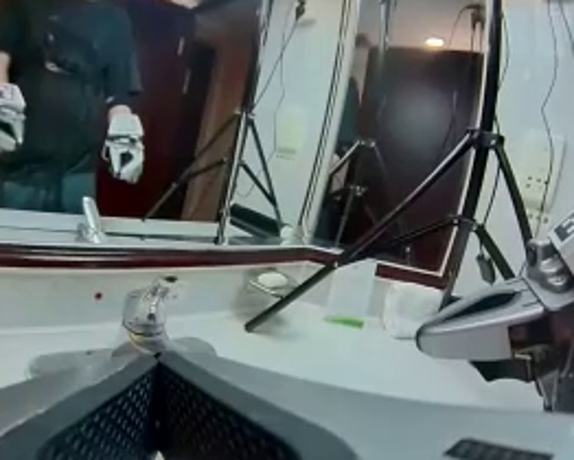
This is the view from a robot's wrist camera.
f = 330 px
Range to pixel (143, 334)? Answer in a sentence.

The camera's distance to pixel (143, 334) comes out to 359 millimeters.

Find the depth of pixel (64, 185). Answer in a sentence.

The image puts pixel (64, 185) at a depth of 882 millimeters.

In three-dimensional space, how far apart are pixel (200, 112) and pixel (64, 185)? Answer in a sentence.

Pixel (200, 112) and pixel (64, 185) are 1260 millimeters apart.

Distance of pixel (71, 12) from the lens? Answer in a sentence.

Pixel (71, 12) lies at roughly 715 millimeters from the camera.

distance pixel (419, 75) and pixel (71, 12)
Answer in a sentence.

In the real scene, pixel (419, 75) and pixel (71, 12) are separated by 1069 millimeters, point to point.

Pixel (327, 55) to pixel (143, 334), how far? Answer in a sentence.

Going straight from pixel (327, 55) to pixel (143, 334) covers 1035 millimeters.

